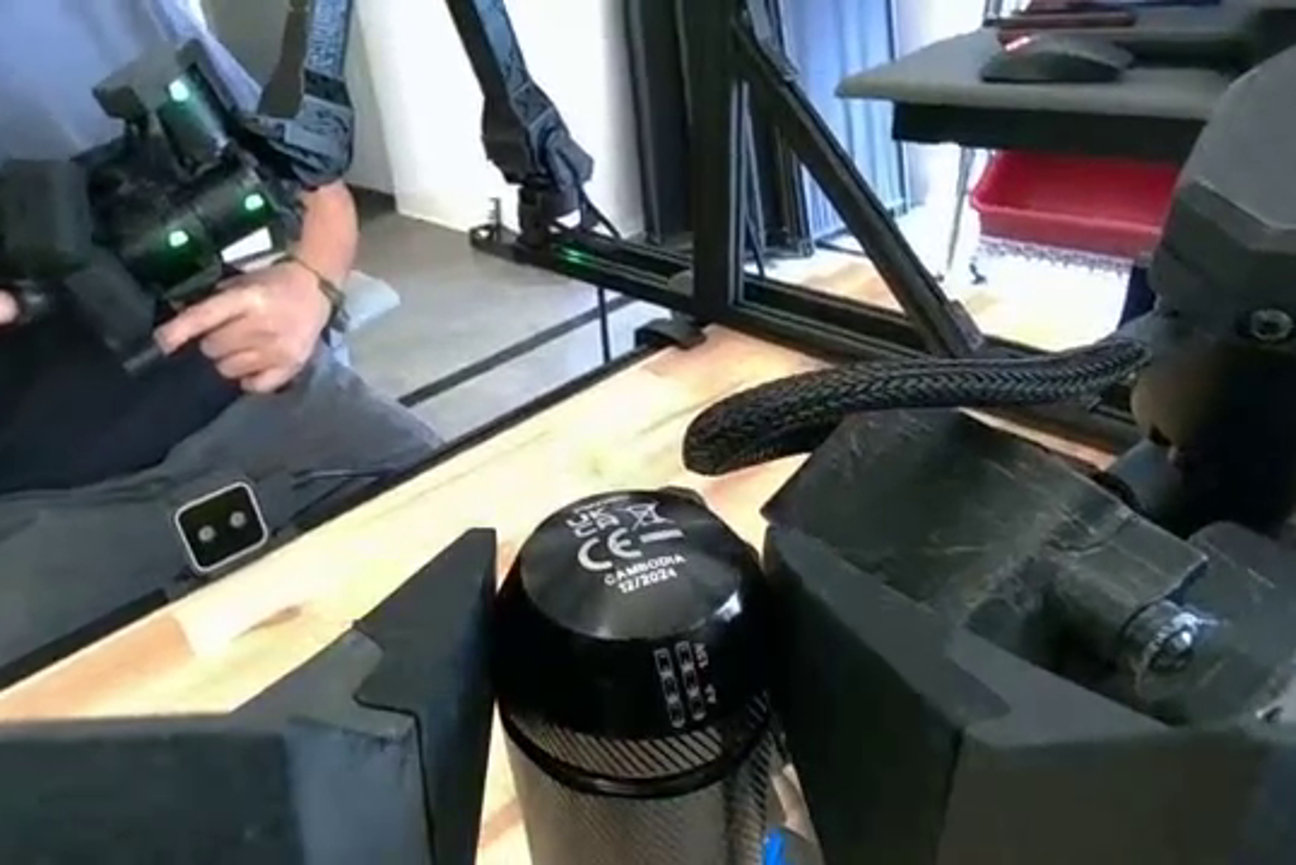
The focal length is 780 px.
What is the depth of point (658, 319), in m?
0.621
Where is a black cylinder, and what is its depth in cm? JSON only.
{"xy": [629, 678], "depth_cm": 8.2}
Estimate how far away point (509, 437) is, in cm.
50.7
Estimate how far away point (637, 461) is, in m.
0.471
